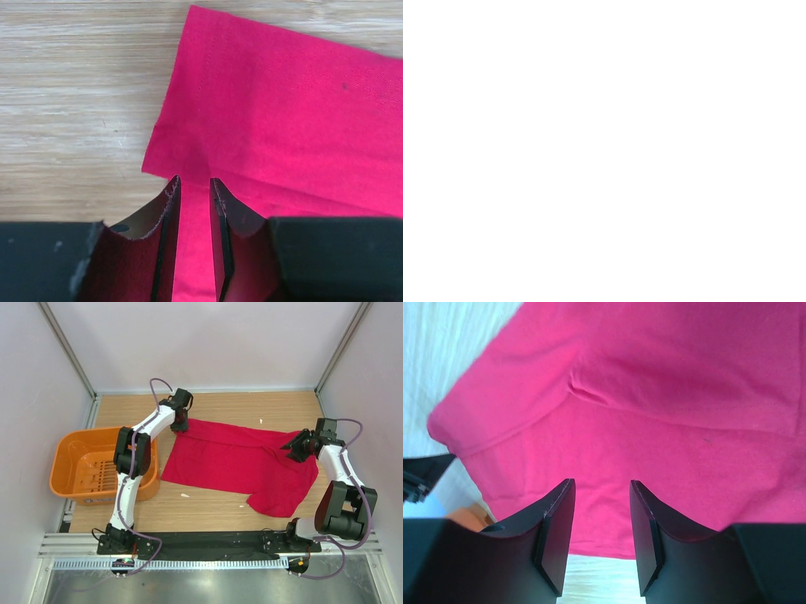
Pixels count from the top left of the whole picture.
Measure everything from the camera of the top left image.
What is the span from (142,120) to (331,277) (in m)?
0.142

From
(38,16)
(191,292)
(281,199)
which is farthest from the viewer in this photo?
(191,292)

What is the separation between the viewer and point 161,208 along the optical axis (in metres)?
0.097

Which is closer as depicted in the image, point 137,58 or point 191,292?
point 137,58

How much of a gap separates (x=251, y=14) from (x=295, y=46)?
0.099 ft

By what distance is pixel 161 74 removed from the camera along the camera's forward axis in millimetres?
145

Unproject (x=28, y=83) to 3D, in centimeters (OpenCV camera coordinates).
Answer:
(-10.4, -4.2, 14.7)

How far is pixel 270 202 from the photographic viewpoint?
172 millimetres

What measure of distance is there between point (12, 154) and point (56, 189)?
0.036 metres

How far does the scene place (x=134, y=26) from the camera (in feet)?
0.445

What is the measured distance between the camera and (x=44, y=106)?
0.152 m

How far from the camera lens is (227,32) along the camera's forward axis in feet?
0.440

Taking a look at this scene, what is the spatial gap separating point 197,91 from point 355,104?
0.310 ft

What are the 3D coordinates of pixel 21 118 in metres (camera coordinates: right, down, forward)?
(-0.115, -0.022, 0.155)

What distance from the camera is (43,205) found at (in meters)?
0.180

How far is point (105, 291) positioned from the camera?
43 millimetres

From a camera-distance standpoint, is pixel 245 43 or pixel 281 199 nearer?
pixel 245 43
